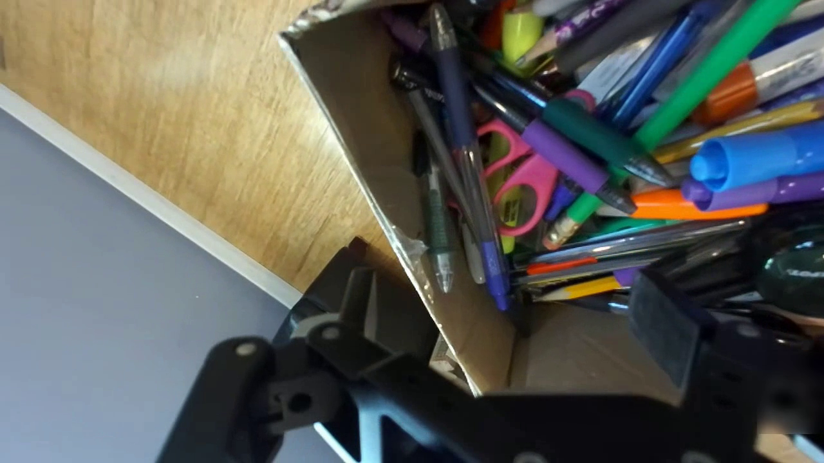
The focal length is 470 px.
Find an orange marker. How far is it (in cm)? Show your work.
Pixel: (536, 269)
Opposite edges: (527, 270), (597, 261)
Span in the image = √((597 − 527)² + (270 − 261)²) = 71 px
Actual span ≈ 3.4 cm
Distance from the camera = focal length × actual span ÷ span in the image = 470 × 3.4 ÷ 71 = 22.5 cm
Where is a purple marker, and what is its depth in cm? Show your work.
Pixel: (550, 145)
Opposite edges: (472, 84), (633, 211)
Span in the image = √((633 − 472)² + (211 − 84)²) = 205 px
Actual span ≈ 8.5 cm
Distance from the camera = focal length × actual span ÷ span in the image = 470 × 8.5 ÷ 205 = 19.5 cm
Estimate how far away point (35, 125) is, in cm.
179.9
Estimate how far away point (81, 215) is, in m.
1.661
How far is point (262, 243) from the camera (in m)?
1.840
